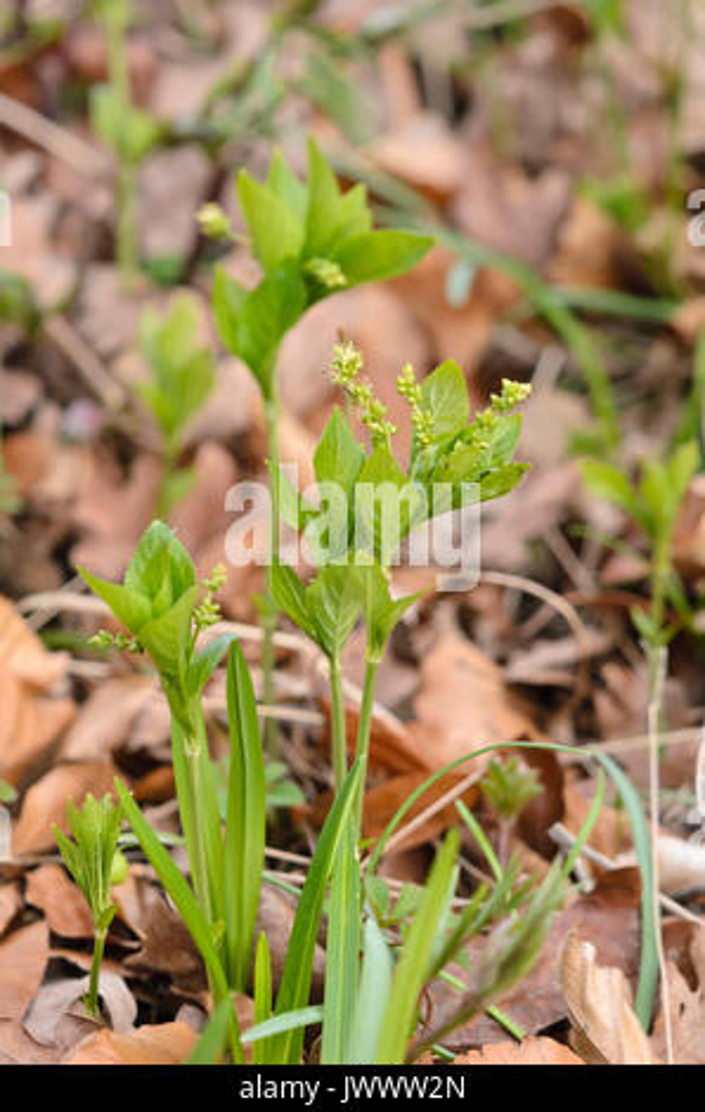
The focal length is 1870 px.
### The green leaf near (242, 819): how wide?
0.010 m

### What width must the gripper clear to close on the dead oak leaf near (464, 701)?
0.044 m

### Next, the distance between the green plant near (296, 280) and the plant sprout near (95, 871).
0.183 m

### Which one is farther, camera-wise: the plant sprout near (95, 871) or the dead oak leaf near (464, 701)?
The dead oak leaf

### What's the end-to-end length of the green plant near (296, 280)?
0.181 m

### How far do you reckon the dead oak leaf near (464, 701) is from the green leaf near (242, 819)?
0.185 m

